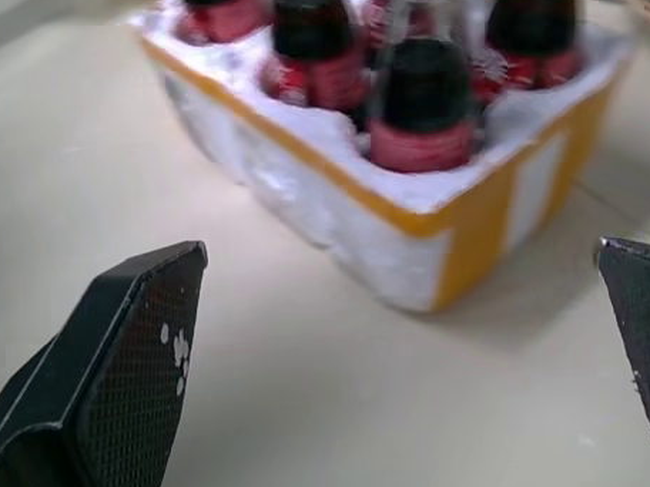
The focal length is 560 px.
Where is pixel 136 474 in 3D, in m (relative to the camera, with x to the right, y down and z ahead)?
(-0.023, 0.029, 0.069)

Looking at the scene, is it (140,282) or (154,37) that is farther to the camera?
(154,37)

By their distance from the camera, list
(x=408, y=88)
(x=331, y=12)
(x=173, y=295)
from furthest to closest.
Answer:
(x=331, y=12) > (x=408, y=88) > (x=173, y=295)

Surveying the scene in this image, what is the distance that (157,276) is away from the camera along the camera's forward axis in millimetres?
76

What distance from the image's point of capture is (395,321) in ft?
1.03

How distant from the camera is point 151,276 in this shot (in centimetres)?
7.5

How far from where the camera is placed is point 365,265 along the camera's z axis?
0.30 m

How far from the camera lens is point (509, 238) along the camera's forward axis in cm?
30.2

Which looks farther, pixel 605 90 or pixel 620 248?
pixel 605 90

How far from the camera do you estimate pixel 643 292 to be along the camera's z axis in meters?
0.09

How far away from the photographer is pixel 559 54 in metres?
0.26

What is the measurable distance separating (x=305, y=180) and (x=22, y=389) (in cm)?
23.6

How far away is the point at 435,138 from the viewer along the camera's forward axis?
0.787 feet

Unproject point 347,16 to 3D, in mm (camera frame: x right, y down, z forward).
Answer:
(11, -114, 278)

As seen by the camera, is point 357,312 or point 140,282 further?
point 357,312

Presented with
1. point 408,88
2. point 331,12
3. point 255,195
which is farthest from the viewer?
point 255,195

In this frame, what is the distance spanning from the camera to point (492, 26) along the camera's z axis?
274mm

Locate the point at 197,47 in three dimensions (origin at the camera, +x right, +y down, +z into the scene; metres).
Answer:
(-0.075, -0.116, 0.328)

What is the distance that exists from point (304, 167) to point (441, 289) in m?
0.09

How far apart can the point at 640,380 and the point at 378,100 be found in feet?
0.58

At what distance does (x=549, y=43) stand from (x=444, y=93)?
2.88 inches

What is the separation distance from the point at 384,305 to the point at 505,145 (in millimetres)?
117

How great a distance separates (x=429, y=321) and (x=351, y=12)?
16.9 centimetres
